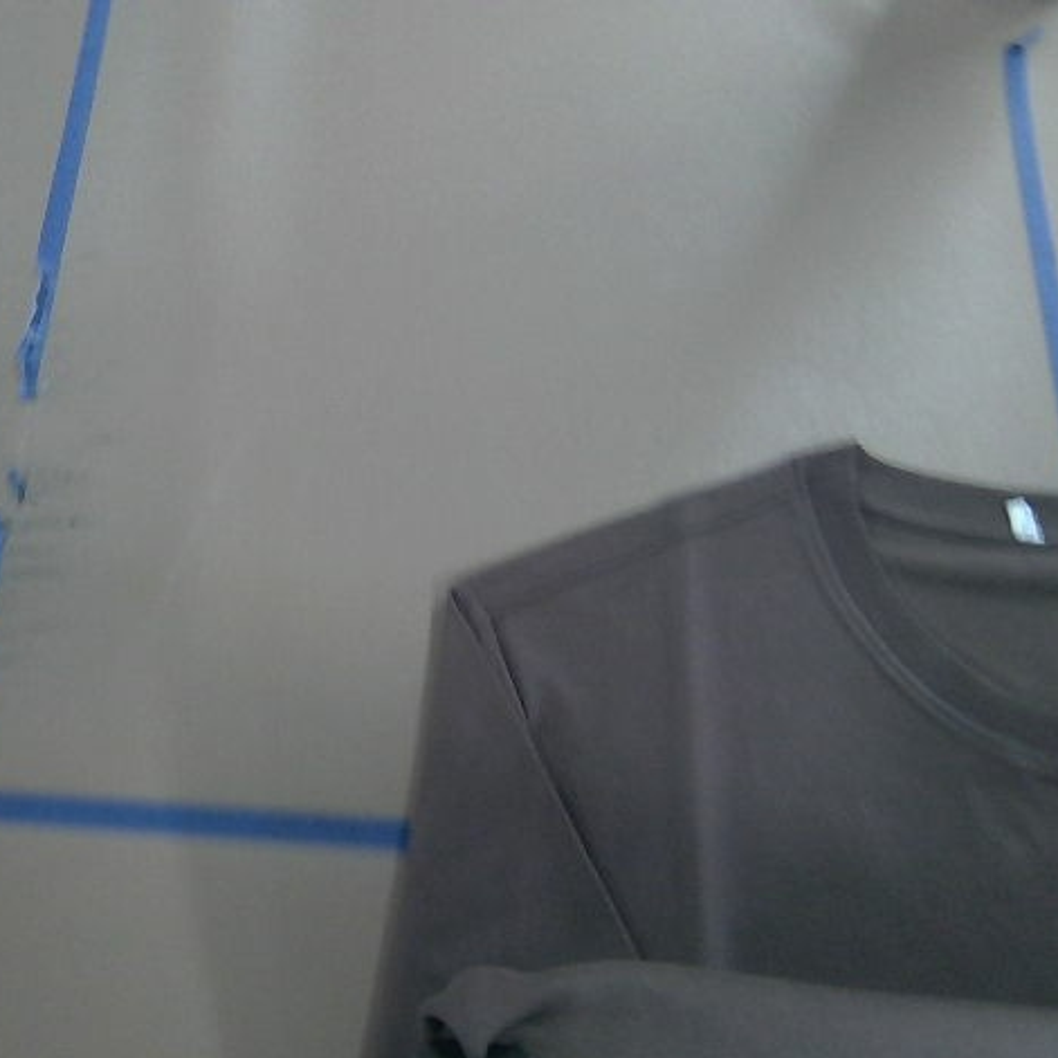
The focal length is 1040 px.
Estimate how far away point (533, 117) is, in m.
0.438
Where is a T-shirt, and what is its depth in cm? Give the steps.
Location: (780, 724)
Edges: (711, 489), (755, 970)
Size in pixels = sqrt((755 - 711)**2 + (970 - 489)**2) = 483 px
Physical size ~ 16.3 cm
Depth = focal length * physical size / size in pixels = 1040 * 16.3 / 483 = 35.1 cm
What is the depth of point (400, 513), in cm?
38.0
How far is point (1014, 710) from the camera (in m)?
0.359
